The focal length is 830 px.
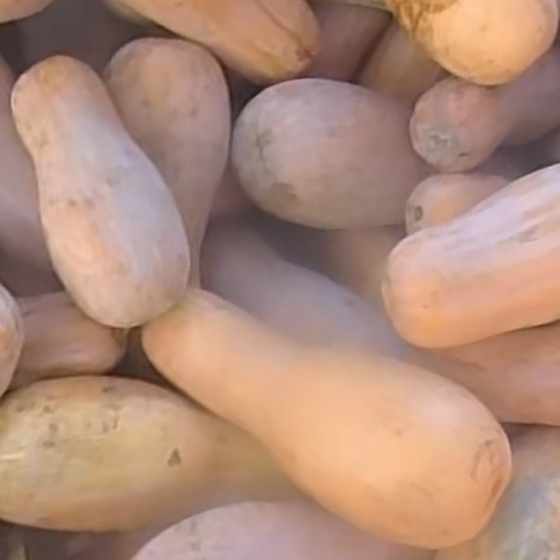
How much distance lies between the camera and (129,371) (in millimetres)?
877

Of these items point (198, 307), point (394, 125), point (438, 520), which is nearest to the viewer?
point (438, 520)

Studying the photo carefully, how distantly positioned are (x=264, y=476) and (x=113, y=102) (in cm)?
41.5

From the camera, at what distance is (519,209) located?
746mm

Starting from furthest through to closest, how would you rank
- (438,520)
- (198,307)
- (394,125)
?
(394,125) → (198,307) → (438,520)

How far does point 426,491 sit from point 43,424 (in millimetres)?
347

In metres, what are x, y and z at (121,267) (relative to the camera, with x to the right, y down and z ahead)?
(-0.142, -0.012, 0.756)

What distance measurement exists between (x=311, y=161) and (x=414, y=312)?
231mm

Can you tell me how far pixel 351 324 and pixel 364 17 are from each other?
40.4 cm

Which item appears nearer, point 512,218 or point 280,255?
point 512,218

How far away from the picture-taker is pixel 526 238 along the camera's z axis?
0.728 meters

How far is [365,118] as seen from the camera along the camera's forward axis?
2.949 feet

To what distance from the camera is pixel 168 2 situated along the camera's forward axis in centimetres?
82.5

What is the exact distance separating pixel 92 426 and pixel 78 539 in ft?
0.533

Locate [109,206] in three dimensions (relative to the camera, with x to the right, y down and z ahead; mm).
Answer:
(-155, -67, 765)

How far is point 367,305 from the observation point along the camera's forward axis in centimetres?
90.4

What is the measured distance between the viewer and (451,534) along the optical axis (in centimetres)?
66.8

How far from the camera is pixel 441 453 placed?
0.672 meters

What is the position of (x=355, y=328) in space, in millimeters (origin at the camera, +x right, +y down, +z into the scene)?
(79, 50, 867)

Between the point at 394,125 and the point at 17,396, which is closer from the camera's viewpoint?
the point at 17,396

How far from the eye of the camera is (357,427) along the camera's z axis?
2.283ft

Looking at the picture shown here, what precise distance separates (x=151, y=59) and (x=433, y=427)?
474mm

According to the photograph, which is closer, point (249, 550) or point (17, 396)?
point (249, 550)
